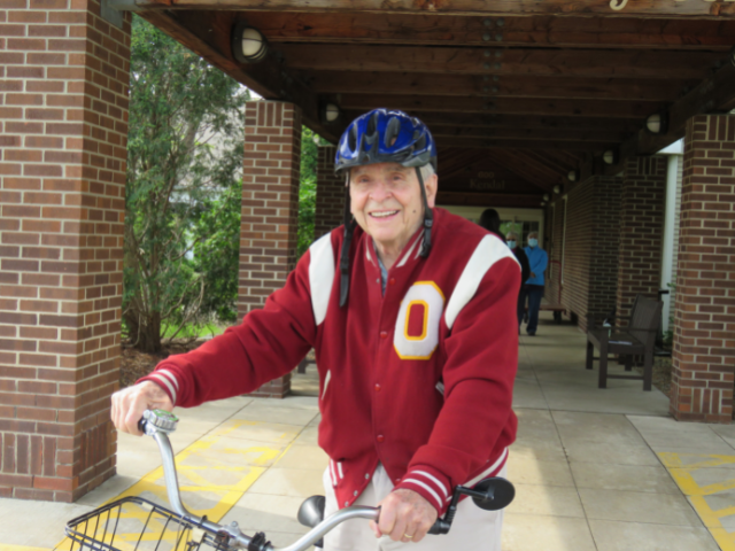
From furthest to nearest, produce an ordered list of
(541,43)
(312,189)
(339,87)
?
(312,189), (339,87), (541,43)

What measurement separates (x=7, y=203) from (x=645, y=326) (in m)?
7.29

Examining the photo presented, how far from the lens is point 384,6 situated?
4570 millimetres

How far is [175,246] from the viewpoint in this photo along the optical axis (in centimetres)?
902

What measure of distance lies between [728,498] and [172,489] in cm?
453

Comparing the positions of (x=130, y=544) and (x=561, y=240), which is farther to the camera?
(x=561, y=240)

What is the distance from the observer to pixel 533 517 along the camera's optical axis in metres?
4.57

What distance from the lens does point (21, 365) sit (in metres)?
4.36

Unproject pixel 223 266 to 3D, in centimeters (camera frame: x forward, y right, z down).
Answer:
(977, -195, -12)

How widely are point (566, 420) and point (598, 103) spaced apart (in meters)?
3.96

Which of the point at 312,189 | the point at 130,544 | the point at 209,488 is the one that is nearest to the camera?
the point at 130,544

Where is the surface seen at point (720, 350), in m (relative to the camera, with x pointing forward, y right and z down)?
(7.00, 3.41, 0.73)

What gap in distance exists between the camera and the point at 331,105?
8.84m

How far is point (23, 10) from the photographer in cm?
434

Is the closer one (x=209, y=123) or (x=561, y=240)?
(x=209, y=123)

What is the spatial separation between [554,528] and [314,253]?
2.98 m

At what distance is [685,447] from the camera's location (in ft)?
20.3

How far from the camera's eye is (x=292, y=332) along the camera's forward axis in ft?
7.30

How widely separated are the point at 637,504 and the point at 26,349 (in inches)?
158

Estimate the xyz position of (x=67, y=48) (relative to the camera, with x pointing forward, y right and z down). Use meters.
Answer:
(4.27, -1.77, -1.34)

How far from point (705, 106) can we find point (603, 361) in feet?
10.1

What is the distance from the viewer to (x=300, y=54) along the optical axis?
7.21m

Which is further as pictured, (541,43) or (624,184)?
(624,184)
